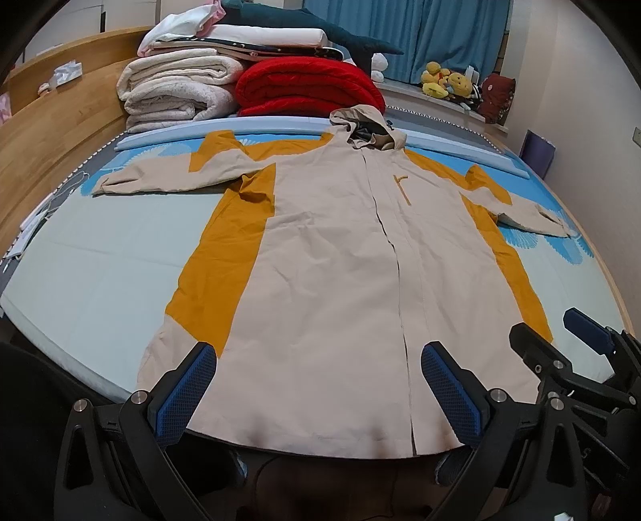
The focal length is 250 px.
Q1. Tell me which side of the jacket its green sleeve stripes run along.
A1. The stripes are mustard yellow, not green.

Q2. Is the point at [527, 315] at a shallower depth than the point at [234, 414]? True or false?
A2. False

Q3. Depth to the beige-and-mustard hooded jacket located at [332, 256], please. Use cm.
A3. Approximately 34.8 cm.

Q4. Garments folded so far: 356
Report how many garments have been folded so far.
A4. 356 garments

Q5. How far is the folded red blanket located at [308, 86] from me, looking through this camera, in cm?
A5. That's 69.4 cm.

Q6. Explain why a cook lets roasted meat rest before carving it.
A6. Resting helps the meat hold on to its juices when it is cut.

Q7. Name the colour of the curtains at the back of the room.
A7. The curtains are blue.

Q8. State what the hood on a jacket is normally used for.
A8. It covers the head to keep off wind and rain.

